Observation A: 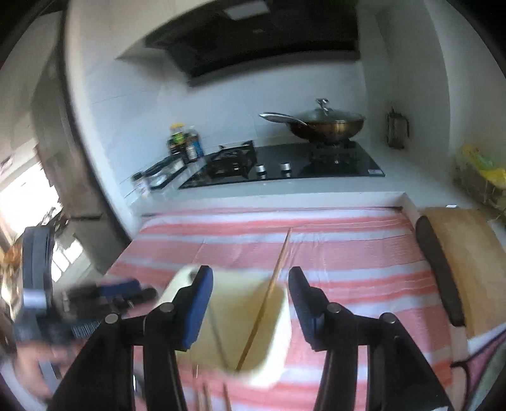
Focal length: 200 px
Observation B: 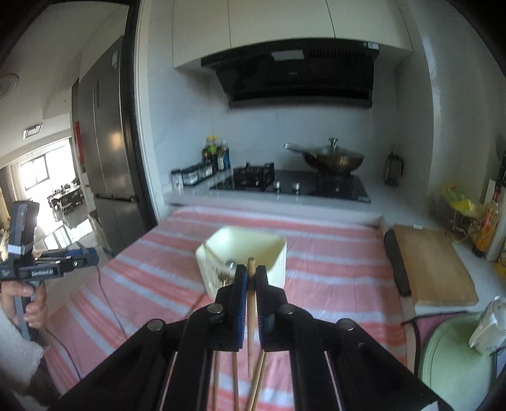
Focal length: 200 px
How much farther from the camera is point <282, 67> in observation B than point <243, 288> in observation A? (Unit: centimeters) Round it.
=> 56 centimetres
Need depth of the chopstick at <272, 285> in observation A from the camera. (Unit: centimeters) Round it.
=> around 22 centimetres
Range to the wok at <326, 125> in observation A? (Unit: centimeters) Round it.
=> around 55 centimetres
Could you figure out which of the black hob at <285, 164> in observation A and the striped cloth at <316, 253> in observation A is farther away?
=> the black hob
